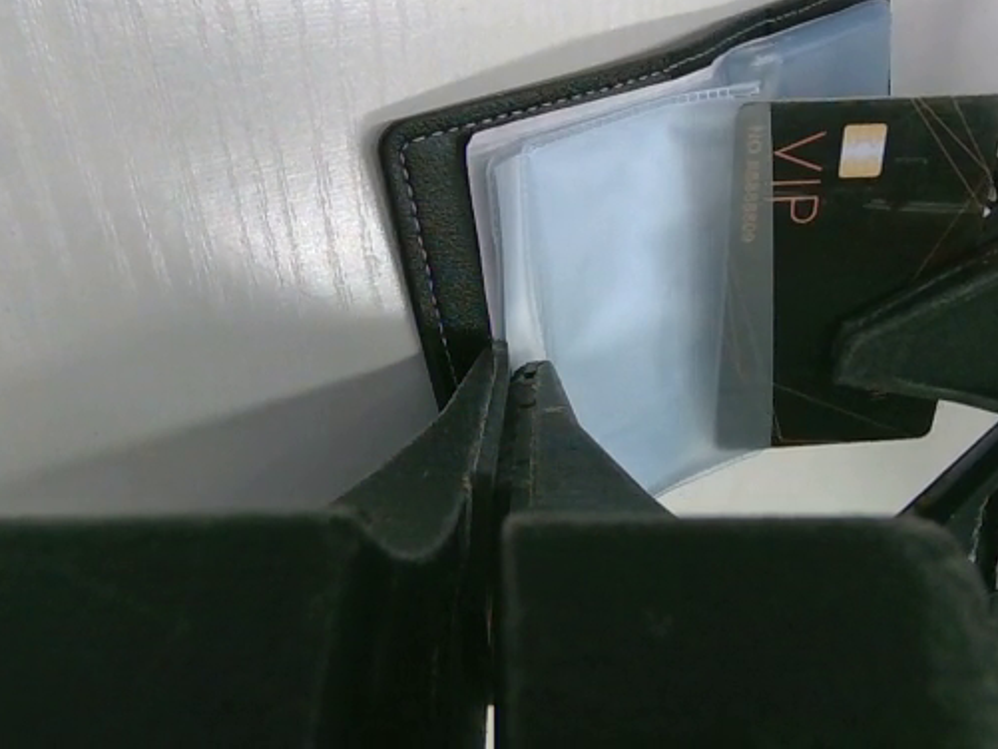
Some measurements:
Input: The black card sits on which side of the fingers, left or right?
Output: Right.
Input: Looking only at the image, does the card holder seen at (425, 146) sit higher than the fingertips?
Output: Yes.
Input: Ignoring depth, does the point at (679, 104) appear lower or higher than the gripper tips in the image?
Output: Higher.
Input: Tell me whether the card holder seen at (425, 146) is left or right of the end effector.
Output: Left.
